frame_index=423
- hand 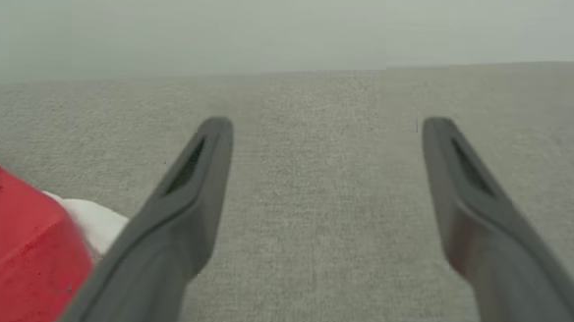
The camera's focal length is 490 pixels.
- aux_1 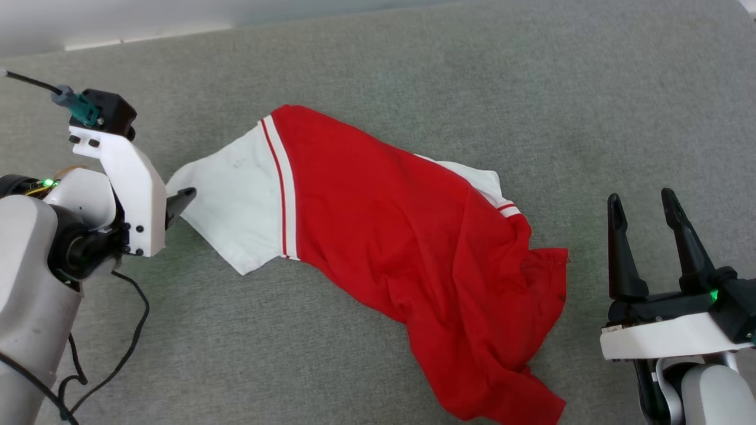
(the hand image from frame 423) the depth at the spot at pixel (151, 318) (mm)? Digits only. 72
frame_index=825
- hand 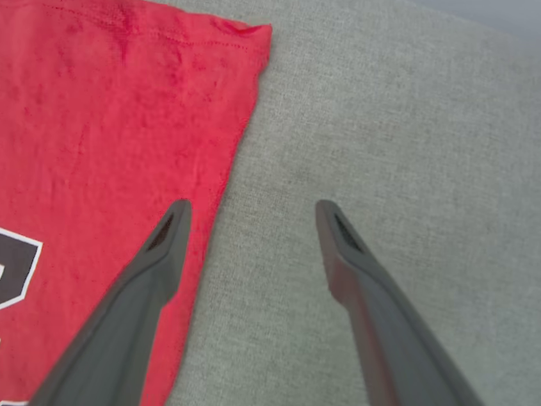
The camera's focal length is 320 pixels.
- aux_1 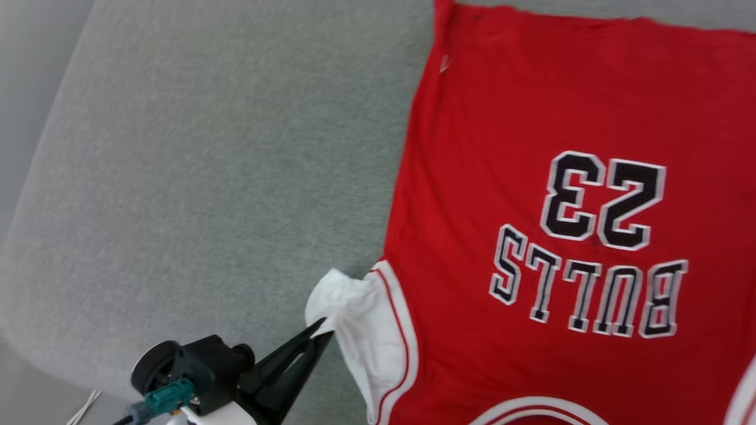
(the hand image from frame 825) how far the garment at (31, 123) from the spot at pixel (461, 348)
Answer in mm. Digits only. 272
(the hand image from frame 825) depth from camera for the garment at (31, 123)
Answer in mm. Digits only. 162
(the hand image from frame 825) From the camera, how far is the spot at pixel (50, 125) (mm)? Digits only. 163
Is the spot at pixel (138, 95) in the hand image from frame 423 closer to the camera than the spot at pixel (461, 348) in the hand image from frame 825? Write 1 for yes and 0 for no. 0
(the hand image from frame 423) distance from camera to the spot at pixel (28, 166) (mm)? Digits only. 312
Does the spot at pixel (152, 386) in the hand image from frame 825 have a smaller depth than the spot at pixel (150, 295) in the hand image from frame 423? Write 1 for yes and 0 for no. 0
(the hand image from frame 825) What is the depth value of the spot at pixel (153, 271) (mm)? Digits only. 75
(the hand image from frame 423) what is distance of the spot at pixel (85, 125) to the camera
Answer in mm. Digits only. 353
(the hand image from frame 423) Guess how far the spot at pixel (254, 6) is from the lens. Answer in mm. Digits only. 558
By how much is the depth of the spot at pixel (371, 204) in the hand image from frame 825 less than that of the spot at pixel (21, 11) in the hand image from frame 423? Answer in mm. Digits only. 402
